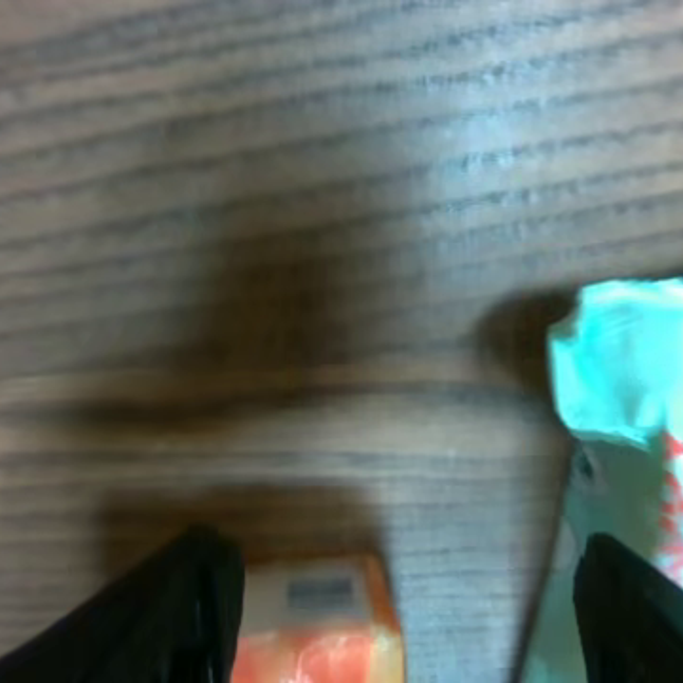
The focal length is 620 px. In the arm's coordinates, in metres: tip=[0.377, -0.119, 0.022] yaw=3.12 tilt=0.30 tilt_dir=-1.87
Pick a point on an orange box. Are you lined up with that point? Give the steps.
Orange box: at (315, 617)
Going straight down, the gripper lands at: (385, 490)
Gap right in the picture ≈ -0.013 m
Gap up in the picture ≈ -0.015 m
Picture right, in the arm's axes = (cos(yaw), sin(yaw)) = (cos(3.12), sin(3.12)) = (-1.000, 0.022)
Picture up, in the arm's axes = (-sin(yaw), cos(yaw)) = (-0.022, -1.000)
Move = gap right × picture right + gap up × picture up = -0.013 × (-1.000, 0.022) + (-0.015) × (-0.022, -1.000) = (0.013, 0.015) m
Goal = tip + move = (0.377, -0.119) + (0.013, 0.015) = (0.390, -0.104) m
Distance to move = √(0.013² + 0.015²) = 0.01985 m
Lined up (within 0.02 m)? 0.01985 < 0.02, so yes
